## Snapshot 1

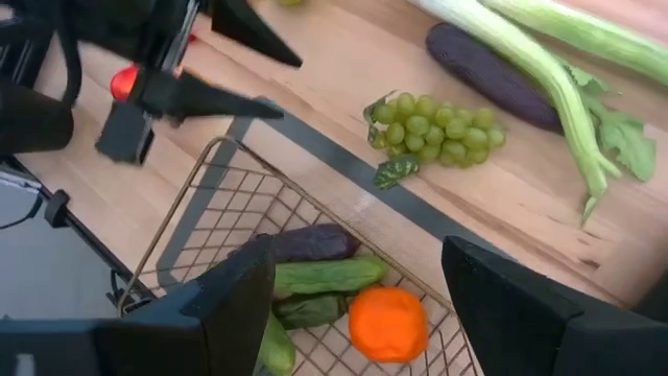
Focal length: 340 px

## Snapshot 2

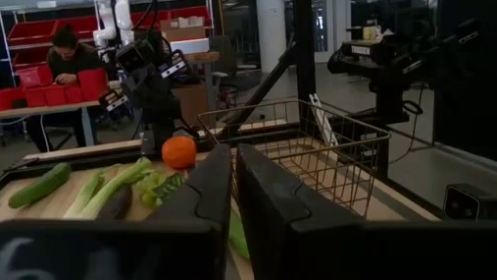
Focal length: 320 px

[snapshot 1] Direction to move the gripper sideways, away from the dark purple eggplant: left.
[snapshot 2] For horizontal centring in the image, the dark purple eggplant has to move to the right.
